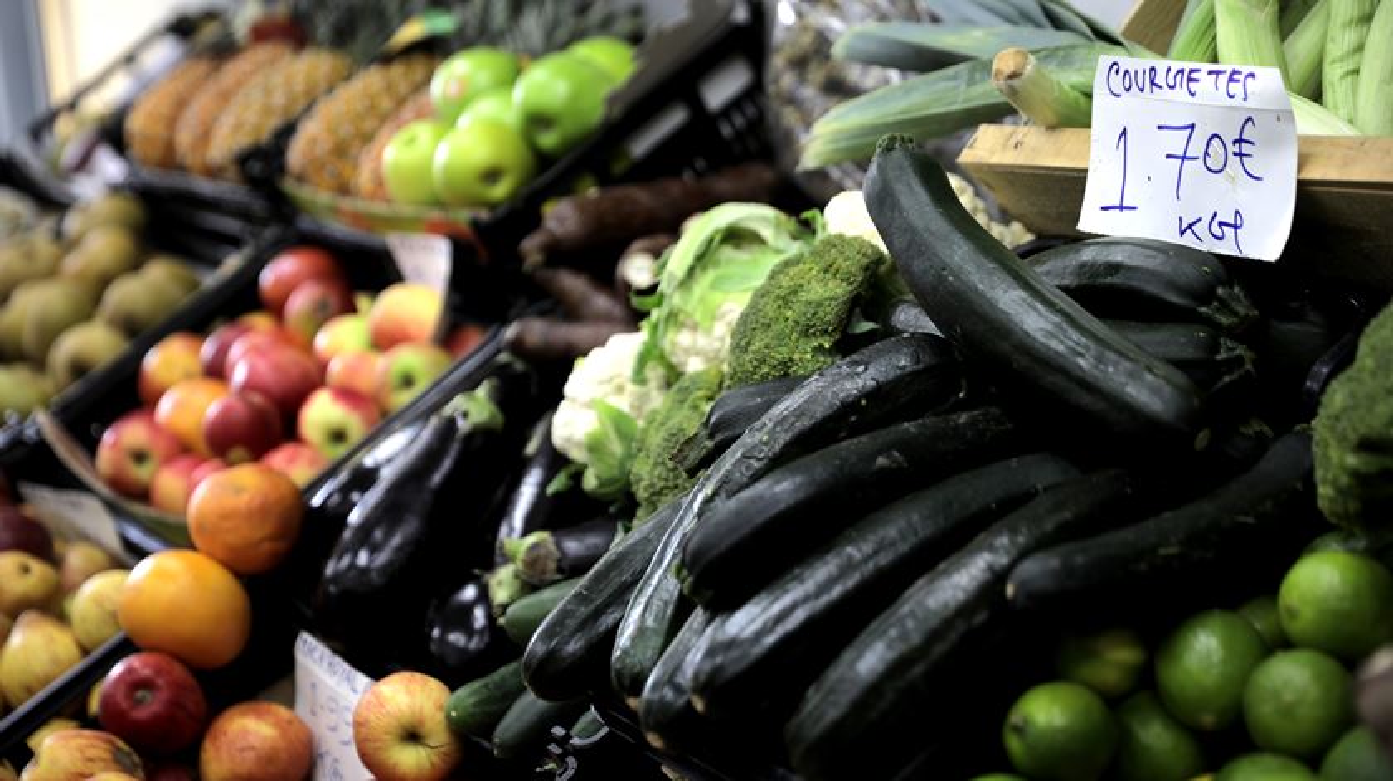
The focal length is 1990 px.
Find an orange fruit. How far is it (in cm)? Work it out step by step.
Pixel: (186, 609)
Endpoints: (126, 582), (249, 635)
Span in the image = √((249 - 126)² + (635 - 582)²) = 134 px
Physical span ≈ 8.6 cm
Distance from the camera = focal length × physical span / span in the image = 1990 × 8.6 / 134 = 127.7 cm
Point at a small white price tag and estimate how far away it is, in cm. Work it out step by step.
Pixel: (1191, 156)
Endpoints: (1093, 120), (1295, 193)
Span in the image = √((1295 - 1093)² + (193 - 120)²) = 215 px
Physical span ≈ 10.6 cm
Distance from the camera = focal length × physical span / span in the image = 1990 × 10.6 / 215 = 98.1 cm
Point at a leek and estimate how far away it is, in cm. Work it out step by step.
Pixel: (939, 42)
Endpoints: (833, 48), (1088, 38)
Span in the image = √((1088 - 833)² + (48 - 38)²) = 255 px
Physical span ≈ 16.0 cm
Distance from the camera = focal length × physical span / span in the image = 1990 × 16.0 / 255 = 124.9 cm
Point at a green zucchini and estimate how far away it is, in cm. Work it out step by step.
Pixel: (851, 586)
Endpoints: (695, 698), (1043, 453)
Span in the image = √((1043 - 695)² + (698 - 453)²) = 426 px
Physical span ≈ 19.0 cm
Distance from the camera = focal length × physical span / span in the image = 1990 × 19.0 / 426 = 88.8 cm
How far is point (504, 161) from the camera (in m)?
1.653
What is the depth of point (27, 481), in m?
1.713
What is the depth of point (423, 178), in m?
1.725
